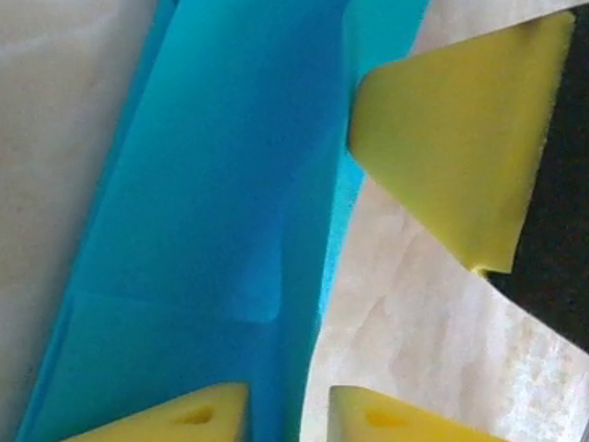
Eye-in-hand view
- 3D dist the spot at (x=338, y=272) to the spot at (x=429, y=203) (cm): 6.0
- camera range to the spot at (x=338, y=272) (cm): 14.7
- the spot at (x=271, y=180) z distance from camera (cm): 10.5
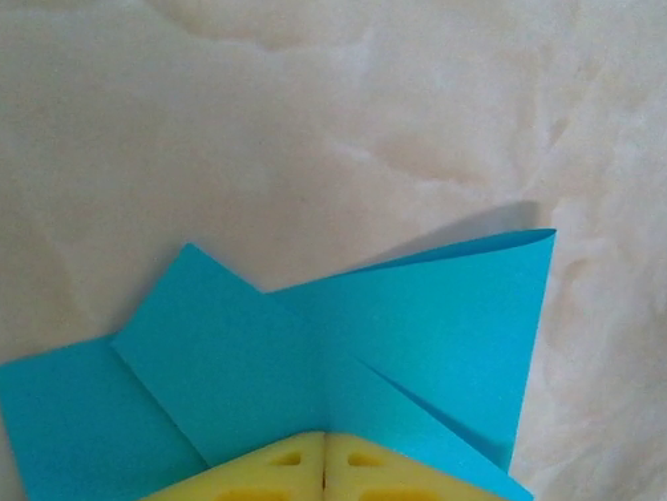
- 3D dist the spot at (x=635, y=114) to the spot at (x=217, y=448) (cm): 10.8
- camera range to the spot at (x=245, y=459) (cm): 7.7
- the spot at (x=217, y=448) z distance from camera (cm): 7.9
